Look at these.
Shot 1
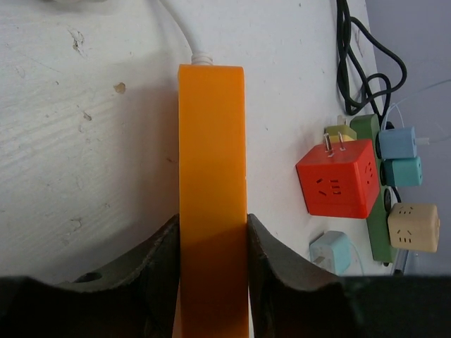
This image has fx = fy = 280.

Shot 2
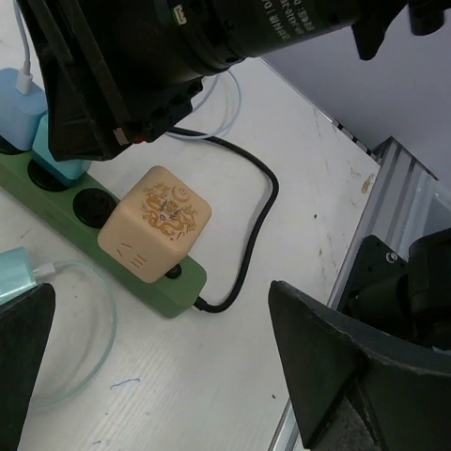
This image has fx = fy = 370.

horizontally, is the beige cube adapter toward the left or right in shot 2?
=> Left.
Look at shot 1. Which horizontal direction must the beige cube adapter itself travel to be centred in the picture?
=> Left.
